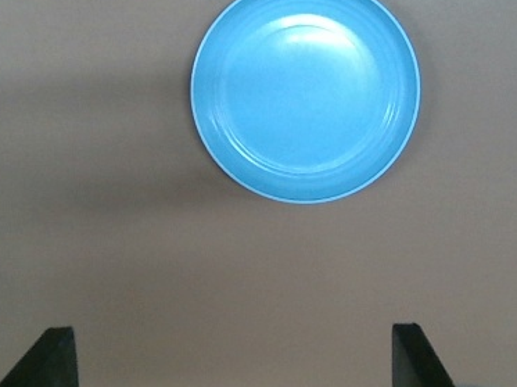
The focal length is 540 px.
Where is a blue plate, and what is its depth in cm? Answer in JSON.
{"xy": [305, 86], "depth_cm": 47.9}
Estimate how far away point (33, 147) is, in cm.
50.7
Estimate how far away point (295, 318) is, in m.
0.535
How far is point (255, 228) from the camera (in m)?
0.516
